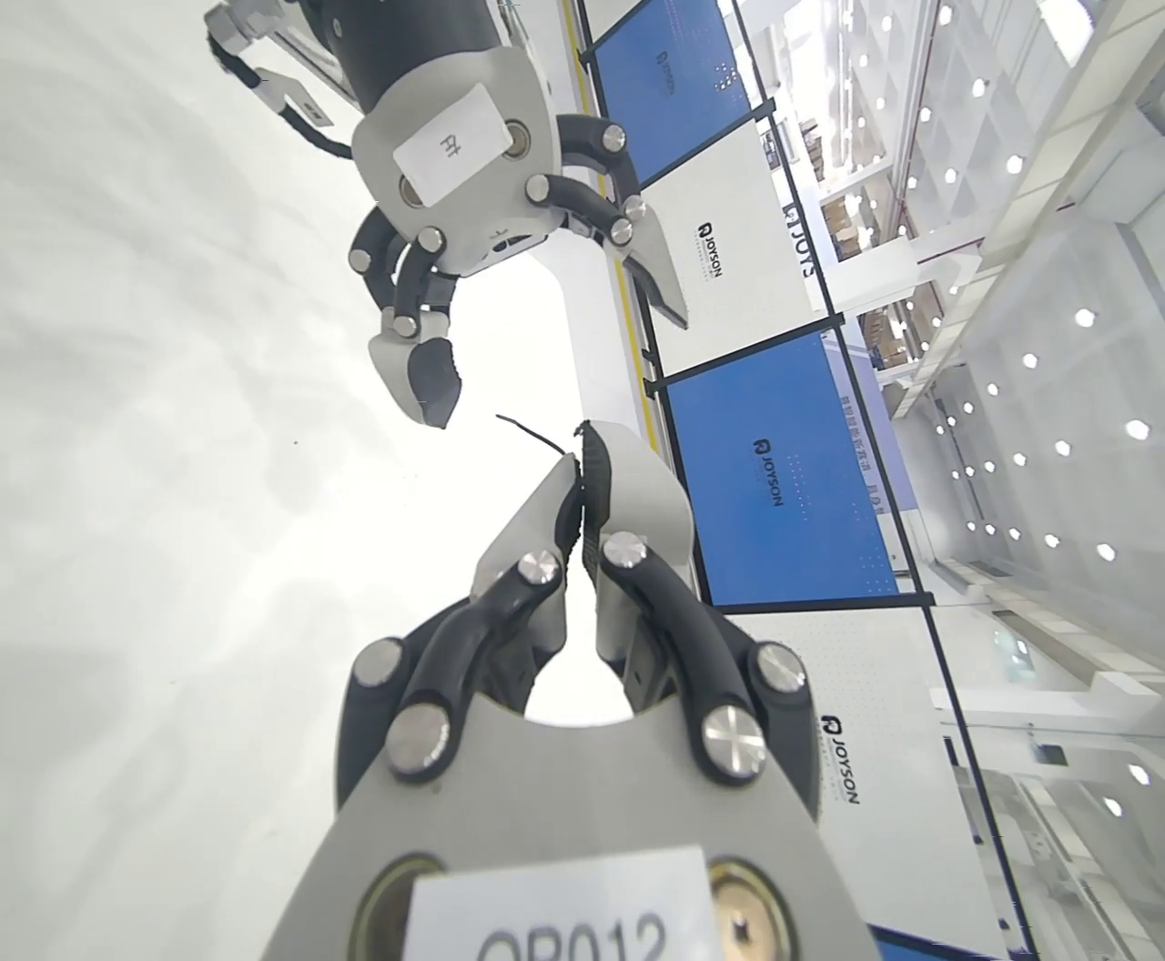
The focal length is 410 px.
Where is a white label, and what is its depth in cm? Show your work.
Position in the image: (467, 135)
Endpoints: (410, 180), (498, 112)
Apparent span = sqrt((498 - 410)^2 + (180 - 112)^2) = 111 px
Real span: about 3.8 cm
Distance from the camera = focal length * real span / apparent span = 410 * 3.8 / 111 = 14.0 cm
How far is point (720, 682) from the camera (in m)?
0.064
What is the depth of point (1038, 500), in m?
5.798
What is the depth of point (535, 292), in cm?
59.4
